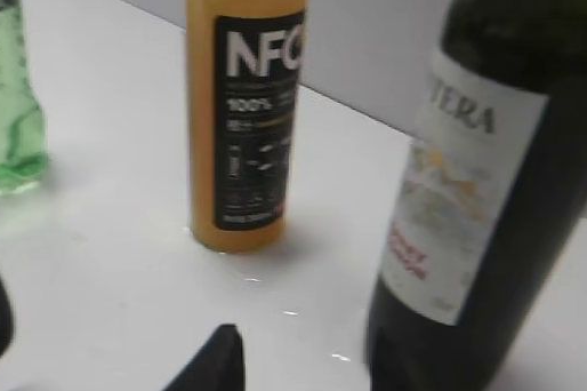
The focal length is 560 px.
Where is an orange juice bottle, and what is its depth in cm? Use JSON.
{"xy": [247, 125], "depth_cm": 24.1}
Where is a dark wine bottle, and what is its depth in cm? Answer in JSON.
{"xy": [497, 192], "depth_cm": 16.0}
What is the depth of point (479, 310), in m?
0.19
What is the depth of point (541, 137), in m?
0.15
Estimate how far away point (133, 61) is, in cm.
47.0
